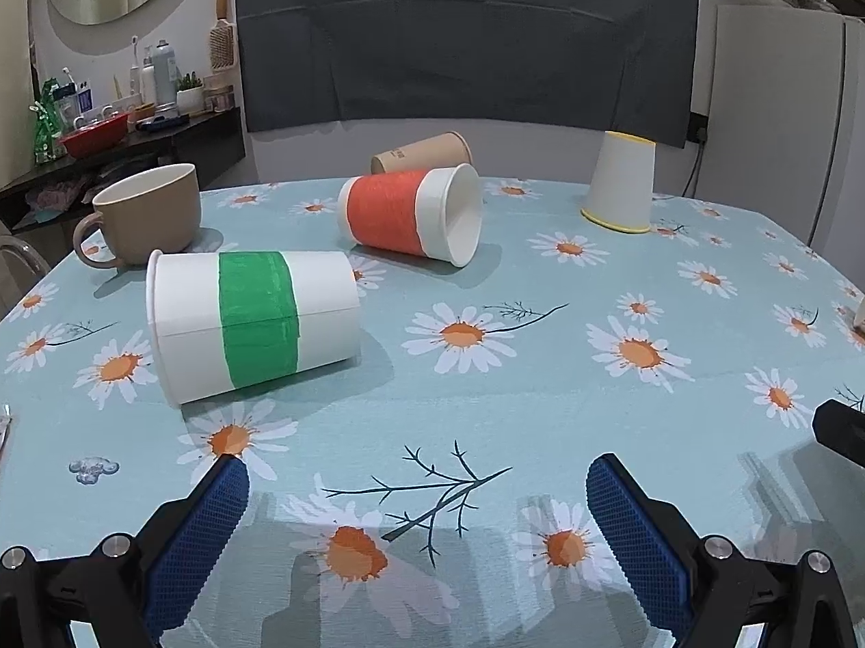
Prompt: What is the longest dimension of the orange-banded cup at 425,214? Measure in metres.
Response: 0.107 metres

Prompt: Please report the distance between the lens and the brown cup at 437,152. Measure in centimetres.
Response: 37.3 centimetres

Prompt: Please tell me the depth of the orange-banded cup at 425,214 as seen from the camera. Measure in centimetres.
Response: 25.4 centimetres

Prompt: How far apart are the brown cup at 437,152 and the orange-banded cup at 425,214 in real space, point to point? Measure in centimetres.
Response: 15.6 centimetres

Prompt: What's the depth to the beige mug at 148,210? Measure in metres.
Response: 0.272 metres

